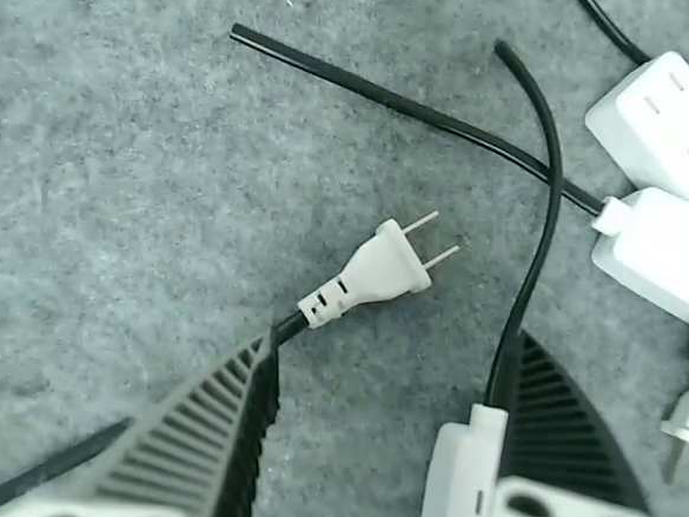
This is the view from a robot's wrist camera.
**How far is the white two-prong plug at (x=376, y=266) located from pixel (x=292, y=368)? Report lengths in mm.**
41 mm

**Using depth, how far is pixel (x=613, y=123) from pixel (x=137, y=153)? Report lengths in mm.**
152 mm

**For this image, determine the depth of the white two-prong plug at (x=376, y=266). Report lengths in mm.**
160 mm

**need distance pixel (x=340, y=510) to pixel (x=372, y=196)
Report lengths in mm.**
99 mm

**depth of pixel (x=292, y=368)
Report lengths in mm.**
165 mm

